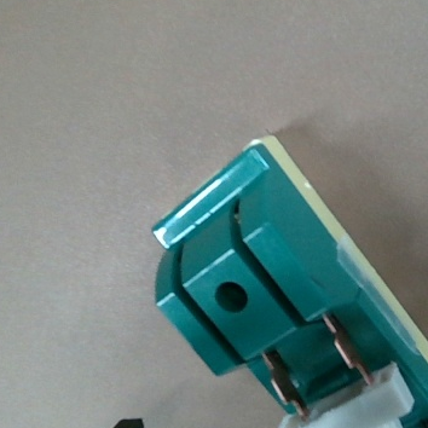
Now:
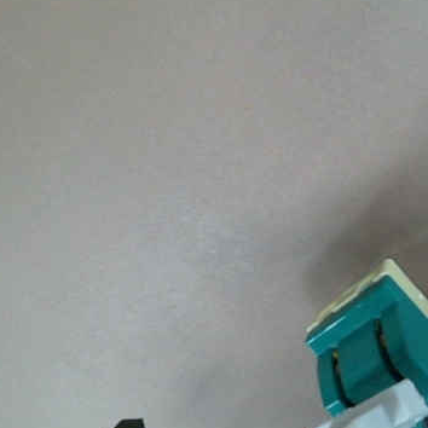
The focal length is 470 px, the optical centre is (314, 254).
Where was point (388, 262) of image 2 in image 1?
[269, 138]
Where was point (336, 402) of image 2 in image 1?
[170, 295]
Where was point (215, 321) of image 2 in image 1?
[59, 217]
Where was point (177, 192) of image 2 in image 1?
[10, 36]
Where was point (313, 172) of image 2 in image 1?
[182, 13]
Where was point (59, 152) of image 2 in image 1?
out of view
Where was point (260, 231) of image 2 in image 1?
[115, 94]
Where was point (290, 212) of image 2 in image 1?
[152, 68]
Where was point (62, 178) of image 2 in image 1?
out of view
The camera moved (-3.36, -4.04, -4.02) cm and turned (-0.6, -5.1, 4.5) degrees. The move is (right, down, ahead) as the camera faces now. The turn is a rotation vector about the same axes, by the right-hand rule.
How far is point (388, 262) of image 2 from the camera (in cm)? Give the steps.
Match in image 1: (269, 138)
Lens distortion: small
Without the rotation = (269, 138) rotated by (0.6, 5.1, -4.5) degrees = (302, 136)
Shift in y = 136 - 262 = -126 px
Pixels from centre = 136 - 254 = -118 px
Depth = (focal length * move down - pixels from centre * move ahead) / shift = (470 * (-4.04) - (-118) * (-4.02)) / (-126) = (-1898.8 - 474.36) / (-126) = -2373.16 / (-126) = 18.8 cm
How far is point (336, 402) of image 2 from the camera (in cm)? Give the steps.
Match in image 1: (170, 295)
Lens distortion: small
Without the rotation = (170, 295) rotated by (0.6, 5.1, -4.5) degrees = (218, 298)
Shift in x = 218 - 336 = -118 px
Pixels from centre = 218 - 314 = -96 px
Depth = (focal length * move right - pixels from centre * move ahead) / shift = (470 * (-3.36) - (-96) * (-4.02)) / (-118) = (-1579.2 - 385.92) / (-118) = -1965.12 / (-118) = 16.7 cm
